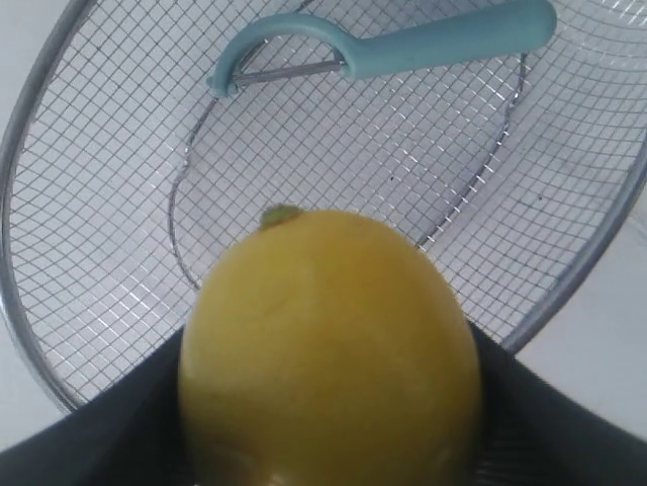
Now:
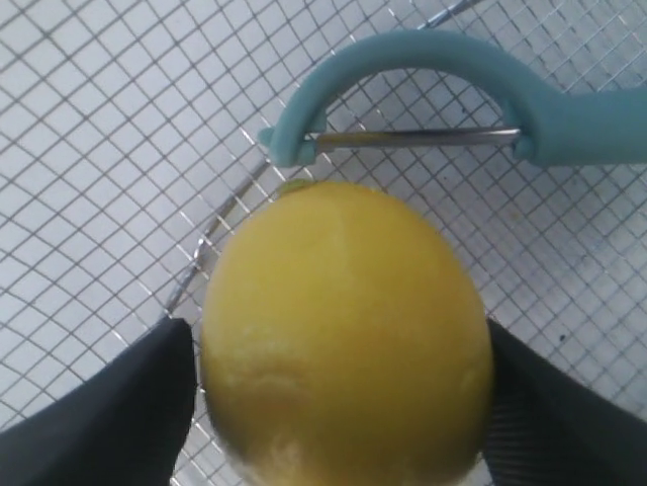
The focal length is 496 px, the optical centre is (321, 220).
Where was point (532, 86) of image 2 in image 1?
[343, 41]
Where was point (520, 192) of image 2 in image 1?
[359, 101]
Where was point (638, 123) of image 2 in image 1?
[398, 52]
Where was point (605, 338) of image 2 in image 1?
[413, 174]
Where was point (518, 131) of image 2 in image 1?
[341, 62]
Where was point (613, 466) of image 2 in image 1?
on the gripper
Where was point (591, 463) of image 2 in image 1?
on the gripper
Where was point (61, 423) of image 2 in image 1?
on the gripper
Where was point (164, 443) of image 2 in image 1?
on the gripper
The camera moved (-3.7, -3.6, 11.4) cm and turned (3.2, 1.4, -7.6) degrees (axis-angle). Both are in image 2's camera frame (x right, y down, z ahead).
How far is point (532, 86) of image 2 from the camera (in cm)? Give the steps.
Match in image 1: (343, 41)
Lens distortion: small
With the camera's turn undone = (343, 41) rotated by (-3.2, -1.4, 7.6) degrees = (352, 75)
Disparity in x = 352 - 532 = -180 px
Pixels from centre = 352 - 321 = 31 px
Depth = (focal length * move right - pixels from centre * move ahead) / disparity = (496 * (-3.7) - 31 * 11.4) / (-180) = (-1835.2 - 353.4) / (-180) = -2188.6 / (-180) = 12.2 cm
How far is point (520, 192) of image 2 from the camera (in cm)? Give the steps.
Match in image 1: (359, 101)
Lens distortion: small
With the camera's turn undone = (359, 101) rotated by (-3.2, -1.4, 7.6) degrees = (360, 135)
Disparity in x = 360 - 520 = -160 px
Pixels from centre = 360 - 321 = 39 px
Depth = (focal length * move right - pixels from centre * move ahead) / disparity = (496 * (-3.7) - 39 * 11.4) / (-160) = (-1835.2 - 444.6) / (-160) = -2279.8 / (-160) = 14.2 cm
